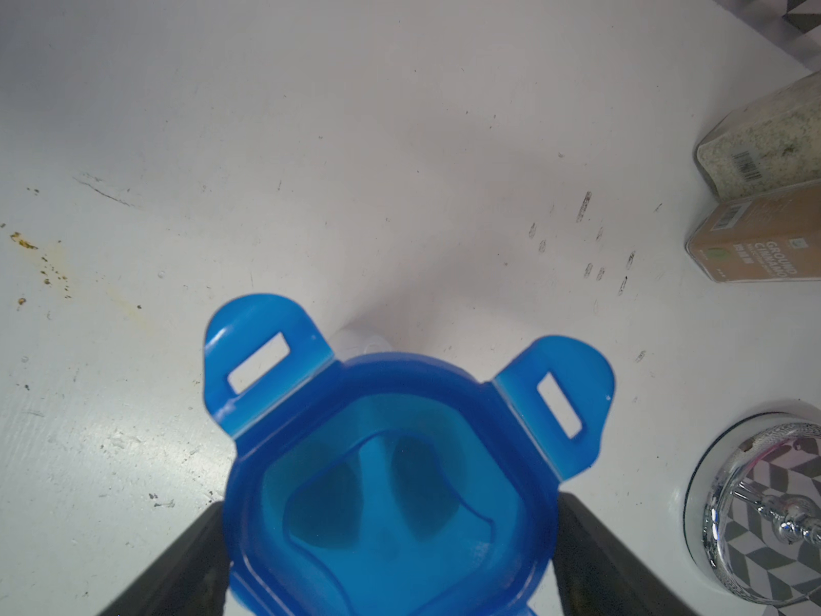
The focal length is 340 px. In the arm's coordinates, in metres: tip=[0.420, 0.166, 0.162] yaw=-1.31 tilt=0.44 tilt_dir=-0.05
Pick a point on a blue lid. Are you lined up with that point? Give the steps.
Blue lid: at (385, 480)
Where the gripper would land: (374, 519)
Error right in the image ≈ 0.001 m
Error up in the image ≈ 0.013 m
Image right, in the arm's axes = (cos(yaw), sin(yaw)) = (cos(-1.31), sin(-1.31)) = (0.258, -0.966)
Image up, in the arm's axes = (-sin(yaw), cos(yaw)) = (0.966, 0.258)
Move = error right × image right + error up × image up = 0.001 × (0.258, -0.966) + 0.013 × (0.966, 0.258) = (0.013, 0.002) m
Target = tip + move = (0.420, 0.166) + (0.013, 0.002) = (0.433, 0.168) m
Length of the move = √(0.013² + 0.002²) = 0.013 m
Lined up (within 0.02 m)? 0.013 < 0.02, so yes
